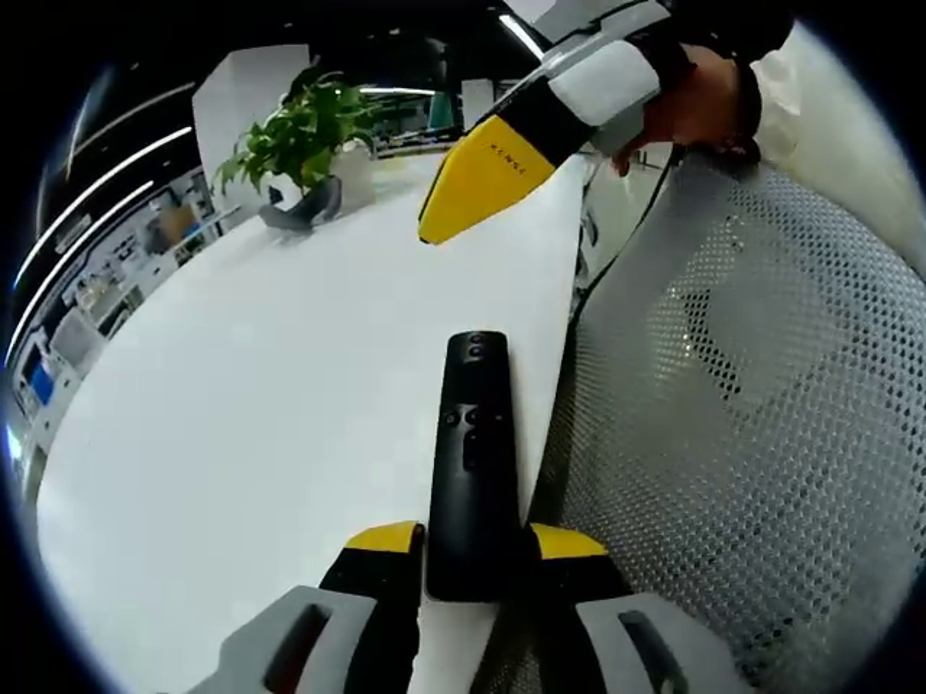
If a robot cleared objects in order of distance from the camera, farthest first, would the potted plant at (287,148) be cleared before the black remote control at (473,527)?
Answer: yes
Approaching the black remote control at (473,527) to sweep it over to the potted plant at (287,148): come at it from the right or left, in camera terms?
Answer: right
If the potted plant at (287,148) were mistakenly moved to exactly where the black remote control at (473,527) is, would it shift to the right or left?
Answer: right
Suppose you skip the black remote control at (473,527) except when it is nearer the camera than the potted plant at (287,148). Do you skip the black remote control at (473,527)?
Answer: no
